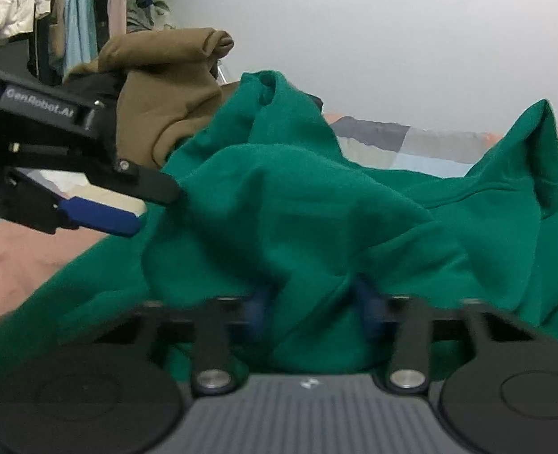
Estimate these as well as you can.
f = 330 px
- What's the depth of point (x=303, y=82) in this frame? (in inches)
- ~65.4 in.
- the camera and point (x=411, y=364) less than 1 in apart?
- Nope.
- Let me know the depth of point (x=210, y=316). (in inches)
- ~3.4 in.
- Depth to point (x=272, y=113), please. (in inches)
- ~13.8 in.
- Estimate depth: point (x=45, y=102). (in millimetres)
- ~119 mm.
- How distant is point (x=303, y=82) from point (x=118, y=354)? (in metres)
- ~1.793 m.
